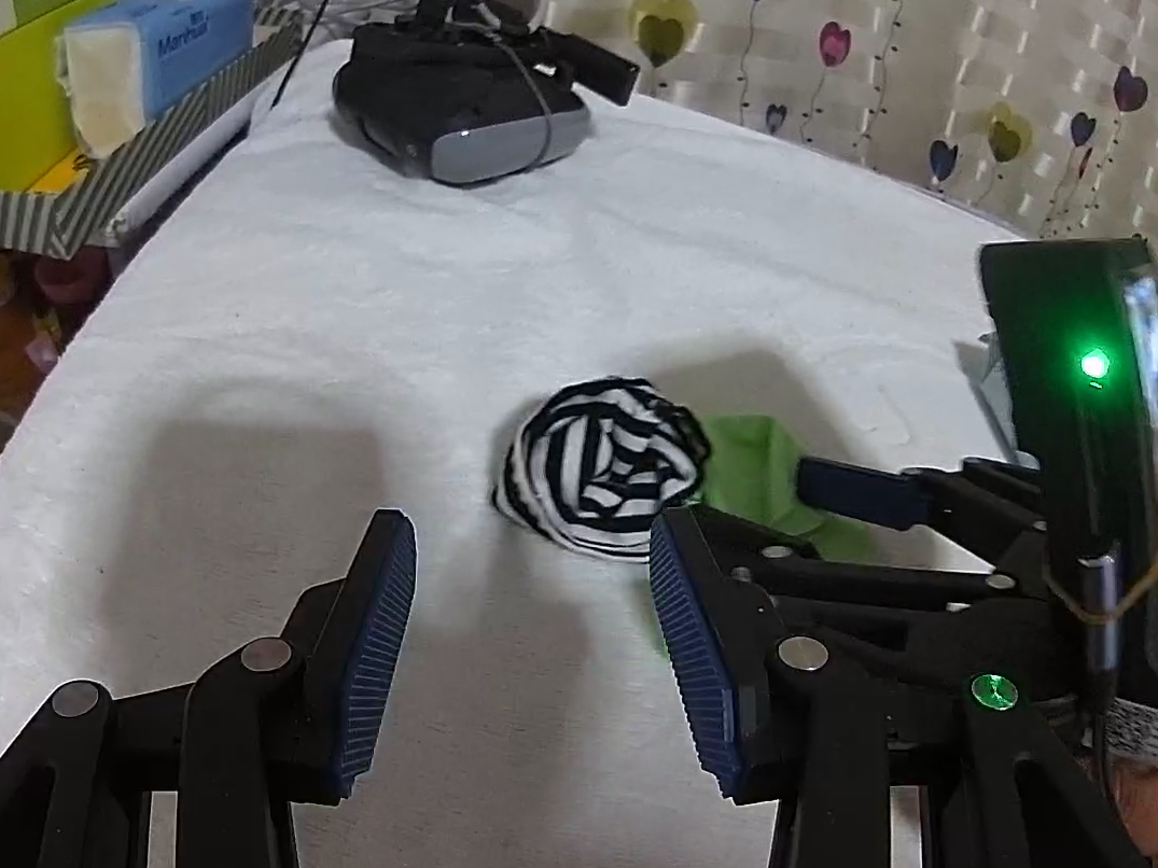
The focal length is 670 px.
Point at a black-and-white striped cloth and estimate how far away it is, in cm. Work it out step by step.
Location: (603, 453)
Edge pixels: (551, 539), (656, 392)
Apparent size = √((656 − 551)² + (539 − 392)²) = 181 px
True size ≈ 5.8 cm
Depth = focal length × true size / apparent size = 670 × 5.8 / 181 = 21.5 cm
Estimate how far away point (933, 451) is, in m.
0.270
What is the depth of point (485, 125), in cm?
32.3
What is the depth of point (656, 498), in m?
0.206
